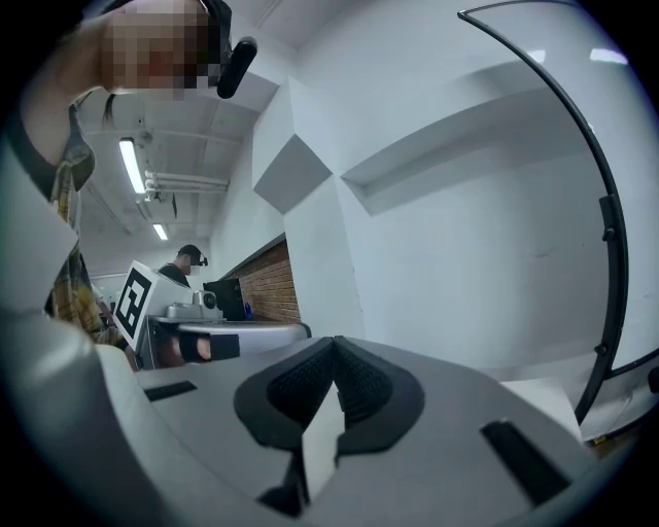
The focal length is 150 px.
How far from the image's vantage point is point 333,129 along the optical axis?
543mm

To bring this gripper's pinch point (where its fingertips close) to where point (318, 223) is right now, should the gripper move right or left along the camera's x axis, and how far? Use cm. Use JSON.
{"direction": "left", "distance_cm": 4.5}

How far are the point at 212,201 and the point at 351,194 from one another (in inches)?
130.82

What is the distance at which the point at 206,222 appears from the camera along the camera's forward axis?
10.754 ft

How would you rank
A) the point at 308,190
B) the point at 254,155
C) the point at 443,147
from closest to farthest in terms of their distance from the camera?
1. the point at 443,147
2. the point at 308,190
3. the point at 254,155

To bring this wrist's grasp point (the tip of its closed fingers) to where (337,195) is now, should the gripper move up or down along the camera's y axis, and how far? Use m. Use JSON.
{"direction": "up", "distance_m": 0.290}

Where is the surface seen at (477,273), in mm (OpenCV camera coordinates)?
(462, 35, 389)

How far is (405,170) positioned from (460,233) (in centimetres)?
30.7

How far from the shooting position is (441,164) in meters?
0.419

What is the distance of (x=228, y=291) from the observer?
152.6 cm

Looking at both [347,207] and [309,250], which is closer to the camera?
[347,207]

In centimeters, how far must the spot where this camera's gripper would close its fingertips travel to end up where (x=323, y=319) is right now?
55.9

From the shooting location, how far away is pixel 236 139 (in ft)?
4.985

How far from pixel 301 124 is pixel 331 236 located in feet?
1.447

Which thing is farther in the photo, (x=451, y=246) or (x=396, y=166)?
(x=396, y=166)

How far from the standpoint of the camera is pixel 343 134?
0.512m

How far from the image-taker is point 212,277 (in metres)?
3.743

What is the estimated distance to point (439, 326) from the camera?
1.578ft

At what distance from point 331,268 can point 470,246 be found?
0.482 meters

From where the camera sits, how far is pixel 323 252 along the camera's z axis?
1.959ft

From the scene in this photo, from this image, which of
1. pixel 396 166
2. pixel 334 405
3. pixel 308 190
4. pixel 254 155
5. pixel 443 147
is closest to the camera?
pixel 334 405

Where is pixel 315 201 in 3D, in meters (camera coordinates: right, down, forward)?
(-0.066, -0.247, 0.605)

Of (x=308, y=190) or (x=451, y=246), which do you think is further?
(x=308, y=190)

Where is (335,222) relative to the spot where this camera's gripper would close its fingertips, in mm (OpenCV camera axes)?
(19, -193, 436)

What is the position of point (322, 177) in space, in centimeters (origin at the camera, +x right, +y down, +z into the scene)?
(-3.5, -32.4, 55.3)

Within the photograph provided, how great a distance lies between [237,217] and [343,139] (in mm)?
1597

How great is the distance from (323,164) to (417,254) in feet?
1.549
